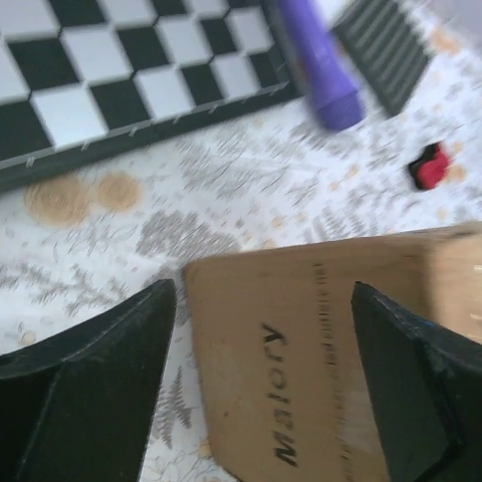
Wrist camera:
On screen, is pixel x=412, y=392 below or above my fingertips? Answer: Below.
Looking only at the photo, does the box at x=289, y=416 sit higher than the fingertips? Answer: No.
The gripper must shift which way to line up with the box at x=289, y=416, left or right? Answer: Right.
